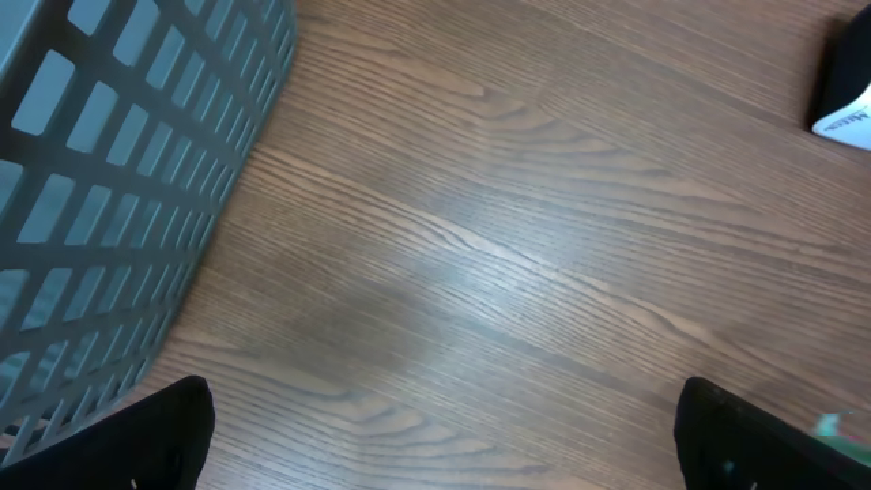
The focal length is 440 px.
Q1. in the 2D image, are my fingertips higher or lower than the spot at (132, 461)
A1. higher

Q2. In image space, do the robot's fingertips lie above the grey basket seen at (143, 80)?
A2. no

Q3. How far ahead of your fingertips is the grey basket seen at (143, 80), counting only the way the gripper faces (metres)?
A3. 0.12

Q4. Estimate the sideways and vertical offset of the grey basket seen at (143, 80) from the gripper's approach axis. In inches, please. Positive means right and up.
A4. -5, 2

